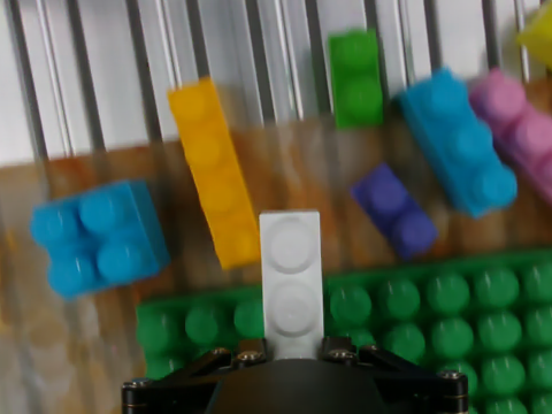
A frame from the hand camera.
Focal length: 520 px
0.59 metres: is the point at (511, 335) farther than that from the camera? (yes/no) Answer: No
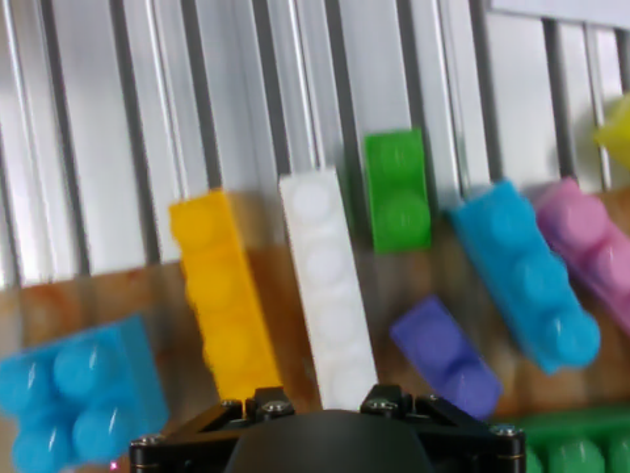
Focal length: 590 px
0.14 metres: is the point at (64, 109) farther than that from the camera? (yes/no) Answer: Yes
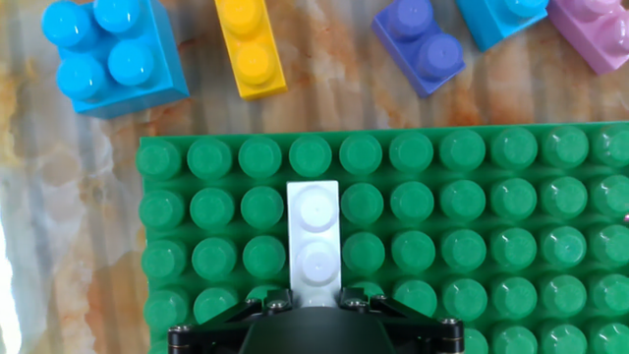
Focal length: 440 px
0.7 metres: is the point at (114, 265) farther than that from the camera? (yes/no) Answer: No
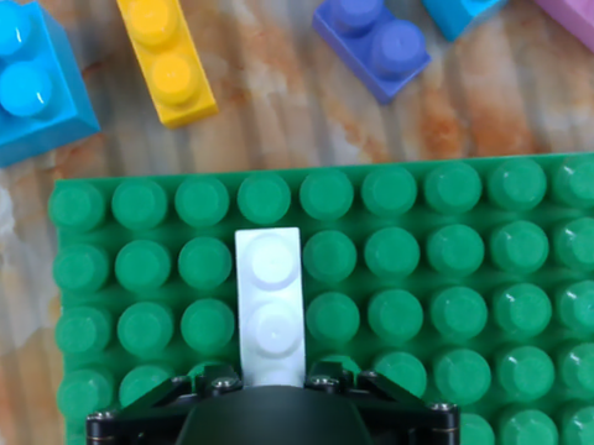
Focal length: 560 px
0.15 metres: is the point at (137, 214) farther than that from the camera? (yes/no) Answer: Yes
